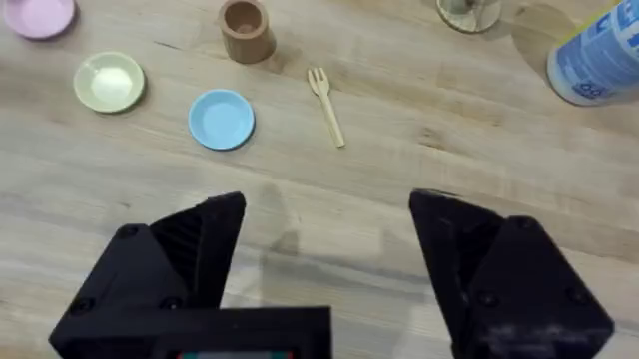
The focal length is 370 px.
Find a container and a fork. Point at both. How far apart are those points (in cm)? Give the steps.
Container: at (245, 29), depth: about 46.2 cm
Fork: at (323, 91), depth: about 48.1 cm
Gap in the image plane: about 12.4 cm
Depth gap = 48.1 - 46.2 = 1.9 cm
Total distance = sqrt(gap in the image plane^2 + depth gap^2) = sqrt(12.4^2 + 1.9^2) = 12.5 cm
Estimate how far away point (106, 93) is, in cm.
44.6
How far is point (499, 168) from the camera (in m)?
0.498
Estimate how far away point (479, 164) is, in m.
0.496
